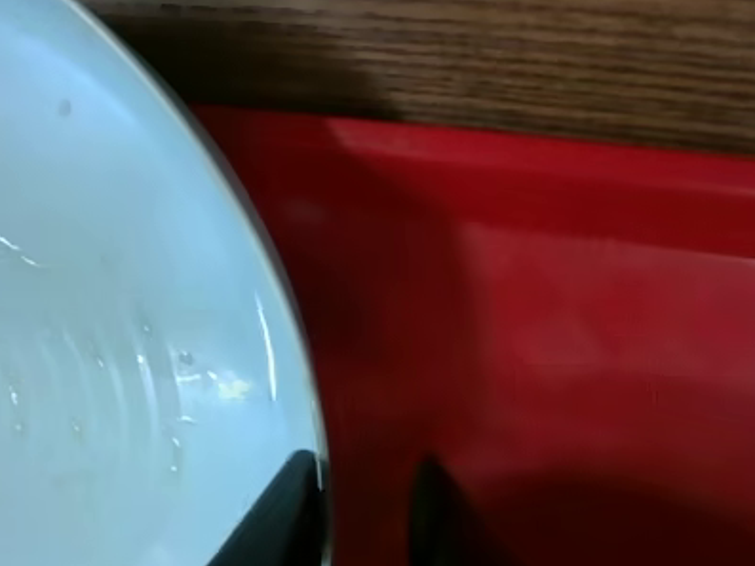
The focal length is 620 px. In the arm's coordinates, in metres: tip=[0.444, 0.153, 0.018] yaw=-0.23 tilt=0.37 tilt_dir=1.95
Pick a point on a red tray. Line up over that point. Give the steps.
Red tray: pixel (660, 331)
Where the gripper would land: (394, 416)
Gap right in the image ≈ 0.047 m
Gap up in the image ≈ 0.020 m
Image right, in the arm's axes = (cos(yaw), sin(yaw)) = (cos(-0.23), sin(-0.23)) = (0.974, -0.228)
Image up, in the arm's axes = (-sin(yaw), cos(yaw)) = (0.228, 0.974)
Move = gap right * image right + gap up * image up = 0.047 * (0.974, -0.228) + 0.020 * (0.228, 0.974) = (0.050, 0.009) m
Target = tip + move = (0.444, 0.153) + (0.050, 0.009) = (0.494, 0.162) m
Distance to move = sqrt(0.050^2 + 0.009^2) = 0.051 m
Already lined up (within 0.02 m)? 0.051 >= 0.02, so no
